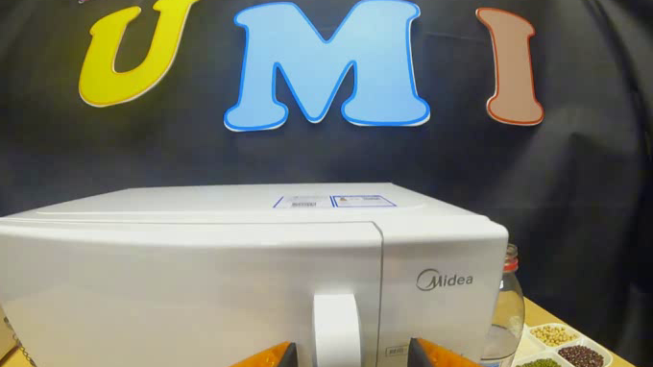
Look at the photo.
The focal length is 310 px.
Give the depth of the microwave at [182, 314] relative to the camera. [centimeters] approx. 14.1 centimeters
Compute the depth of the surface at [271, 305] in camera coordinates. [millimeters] approx. 143 millimeters
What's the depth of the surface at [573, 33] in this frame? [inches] approx. 18.8 inches
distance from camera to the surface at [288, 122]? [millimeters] approx. 501 millimeters
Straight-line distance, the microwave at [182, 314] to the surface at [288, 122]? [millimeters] approx. 408 millimeters
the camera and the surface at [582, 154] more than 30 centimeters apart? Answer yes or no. yes
